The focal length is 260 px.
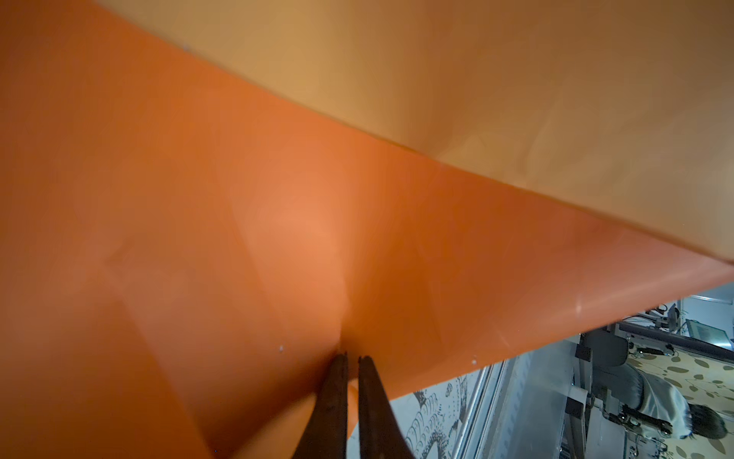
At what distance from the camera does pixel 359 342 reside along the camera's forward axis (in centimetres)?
9.3

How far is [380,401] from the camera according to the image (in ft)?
0.230

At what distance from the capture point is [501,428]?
24.2cm

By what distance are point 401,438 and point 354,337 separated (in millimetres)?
35

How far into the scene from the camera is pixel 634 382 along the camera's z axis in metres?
1.772

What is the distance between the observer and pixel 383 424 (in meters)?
0.063

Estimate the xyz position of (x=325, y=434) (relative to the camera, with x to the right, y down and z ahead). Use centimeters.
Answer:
(-0.6, 4.7, 6.1)

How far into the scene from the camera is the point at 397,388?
10.6 centimetres

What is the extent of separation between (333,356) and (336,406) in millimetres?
17

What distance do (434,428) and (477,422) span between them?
0.251ft

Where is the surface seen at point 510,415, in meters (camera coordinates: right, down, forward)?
(0.157, 0.178, 0.255)

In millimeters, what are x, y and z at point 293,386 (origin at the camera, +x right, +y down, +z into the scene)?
(-17, 45, 76)

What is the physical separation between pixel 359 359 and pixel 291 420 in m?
0.026

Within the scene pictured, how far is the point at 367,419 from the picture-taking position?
2.55 inches

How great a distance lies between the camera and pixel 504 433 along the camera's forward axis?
248mm

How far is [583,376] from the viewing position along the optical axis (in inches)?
22.78

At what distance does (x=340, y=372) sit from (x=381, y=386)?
0.046 ft
